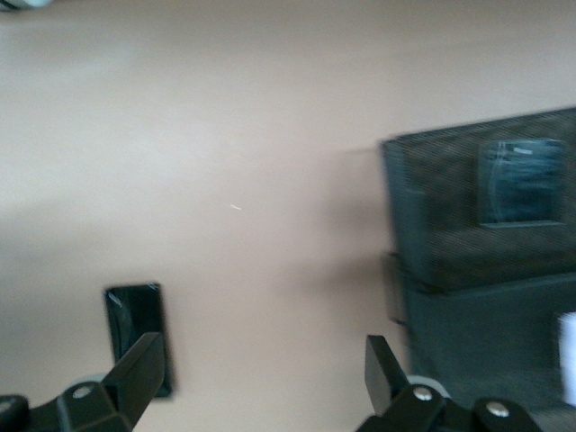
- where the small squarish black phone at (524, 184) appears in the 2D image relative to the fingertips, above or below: above
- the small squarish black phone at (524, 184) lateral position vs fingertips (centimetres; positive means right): +25
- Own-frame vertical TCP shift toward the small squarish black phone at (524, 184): up
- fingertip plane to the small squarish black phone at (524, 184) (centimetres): 19
